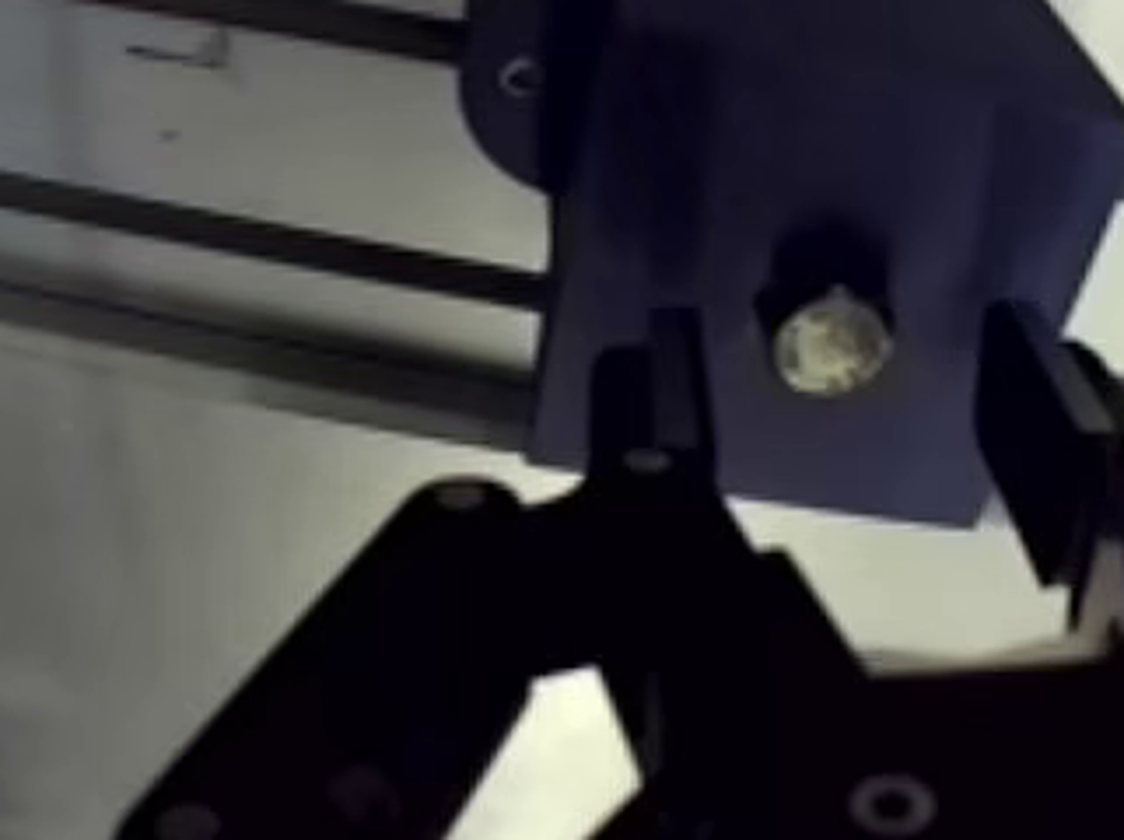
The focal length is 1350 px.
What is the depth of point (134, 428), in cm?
27.9
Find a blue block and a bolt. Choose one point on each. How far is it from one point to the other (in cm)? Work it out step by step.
Blue block: at (831, 113), depth ≈ 17.3 cm
Bolt: at (821, 337), depth ≈ 17.9 cm
Difference in the image plane ≈ 3.0 cm
Depth difference = 17.9 - 17.3 = 0.6 cm
Total distance = √(difference in the image plane² + depth difference²) = √(3.0² + 0.6²) = 3.1 cm
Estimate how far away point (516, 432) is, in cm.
28.0
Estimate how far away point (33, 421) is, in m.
0.280
